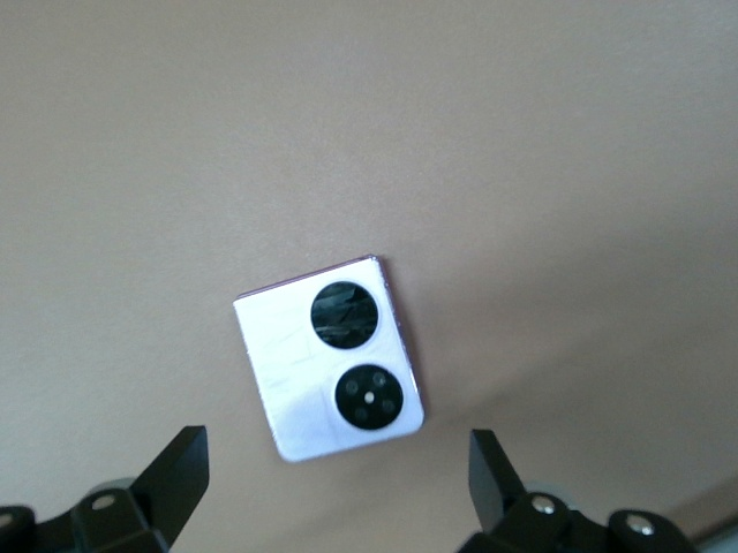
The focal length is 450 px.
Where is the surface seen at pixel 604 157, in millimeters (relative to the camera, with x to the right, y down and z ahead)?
(108, -56, 206)

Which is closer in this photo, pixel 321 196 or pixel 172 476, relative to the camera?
pixel 172 476

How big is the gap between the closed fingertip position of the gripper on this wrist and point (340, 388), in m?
0.045

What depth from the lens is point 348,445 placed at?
21.0 cm

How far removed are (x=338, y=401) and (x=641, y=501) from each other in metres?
0.151

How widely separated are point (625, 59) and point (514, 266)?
108 mm

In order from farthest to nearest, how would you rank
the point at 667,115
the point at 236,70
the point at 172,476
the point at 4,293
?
1. the point at 4,293
2. the point at 236,70
3. the point at 667,115
4. the point at 172,476

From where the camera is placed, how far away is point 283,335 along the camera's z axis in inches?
8.31

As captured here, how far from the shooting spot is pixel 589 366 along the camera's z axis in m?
0.210

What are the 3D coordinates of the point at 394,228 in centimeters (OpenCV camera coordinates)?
(1.1, -2.4, 22.0)

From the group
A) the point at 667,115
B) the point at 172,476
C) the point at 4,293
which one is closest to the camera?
the point at 172,476

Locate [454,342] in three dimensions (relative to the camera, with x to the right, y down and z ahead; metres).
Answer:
(0.040, 0.031, 0.218)

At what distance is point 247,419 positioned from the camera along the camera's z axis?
0.233 meters

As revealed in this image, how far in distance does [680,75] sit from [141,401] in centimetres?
31.3

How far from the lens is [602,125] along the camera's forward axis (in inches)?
8.12

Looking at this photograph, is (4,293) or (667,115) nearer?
(667,115)

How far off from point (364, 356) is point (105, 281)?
0.150m

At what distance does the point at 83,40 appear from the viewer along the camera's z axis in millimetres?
239

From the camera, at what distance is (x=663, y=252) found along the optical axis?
20.4 cm

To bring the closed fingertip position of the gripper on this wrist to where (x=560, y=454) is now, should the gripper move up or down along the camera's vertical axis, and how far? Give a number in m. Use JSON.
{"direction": "down", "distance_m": 0.025}

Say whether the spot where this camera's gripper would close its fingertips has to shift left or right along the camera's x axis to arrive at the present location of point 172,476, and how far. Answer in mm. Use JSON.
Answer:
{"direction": "left", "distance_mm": 45}

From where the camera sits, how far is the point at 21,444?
25.1 cm

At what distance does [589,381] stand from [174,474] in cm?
18.0

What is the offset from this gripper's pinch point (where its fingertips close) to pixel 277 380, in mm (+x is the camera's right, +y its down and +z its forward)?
(-34, -11, 48)

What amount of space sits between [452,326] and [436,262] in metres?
0.032

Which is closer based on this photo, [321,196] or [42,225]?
[321,196]

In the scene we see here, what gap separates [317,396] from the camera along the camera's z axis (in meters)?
0.210
